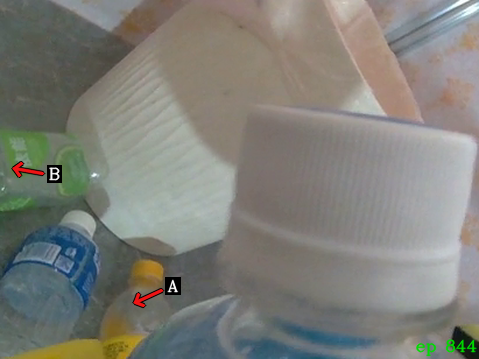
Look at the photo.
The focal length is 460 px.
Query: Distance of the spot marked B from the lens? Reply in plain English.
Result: Approximately 34.0 centimeters.
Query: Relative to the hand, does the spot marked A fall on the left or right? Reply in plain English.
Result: Left, judging by the image.
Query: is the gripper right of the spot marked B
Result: yep
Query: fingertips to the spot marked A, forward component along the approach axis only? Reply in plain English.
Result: Estimated 24.4 centimeters.
